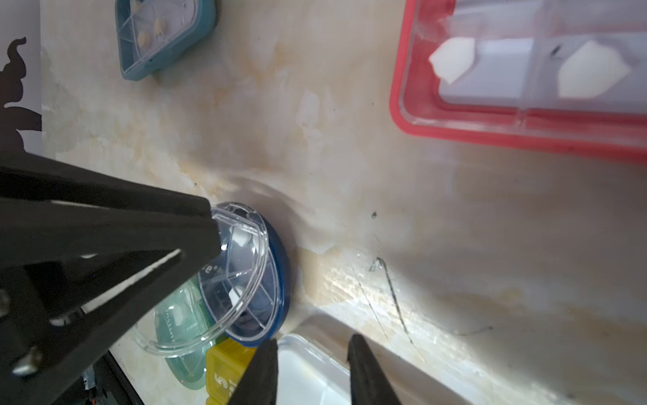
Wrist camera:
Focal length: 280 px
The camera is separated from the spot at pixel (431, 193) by 0.115 m.
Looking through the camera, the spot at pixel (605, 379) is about 0.091 m away.
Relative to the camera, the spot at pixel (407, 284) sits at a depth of 0.123 m.
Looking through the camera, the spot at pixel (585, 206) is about 0.090 m away.
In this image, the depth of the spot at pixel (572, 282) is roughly 0.093 m.
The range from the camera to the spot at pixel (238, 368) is 0.155 m.
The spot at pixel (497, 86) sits 0.100 m from the camera.
